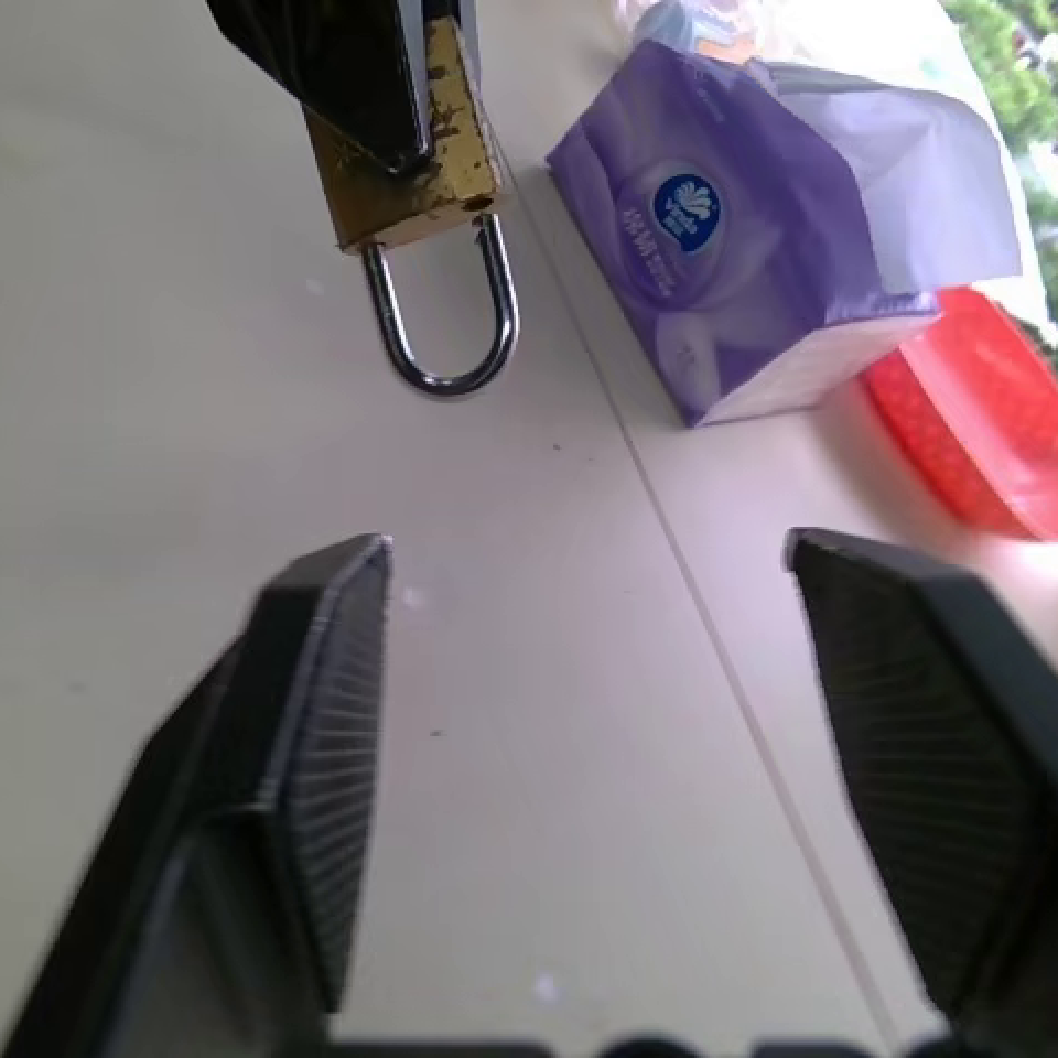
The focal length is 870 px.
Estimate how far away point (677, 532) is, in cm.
30.0
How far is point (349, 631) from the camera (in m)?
0.078
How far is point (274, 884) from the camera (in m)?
0.063
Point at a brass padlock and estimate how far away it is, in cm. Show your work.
Position in the image: (382, 210)
Edge pixels: (341, 241), (503, 190)
Span in pixels = sqrt((503 - 341)^2 + (241 - 190)^2) = 170 px
Real span ≈ 2.6 cm
Depth = focal length * real span / span in pixels = 870 * 2.6 / 170 = 13.3 cm
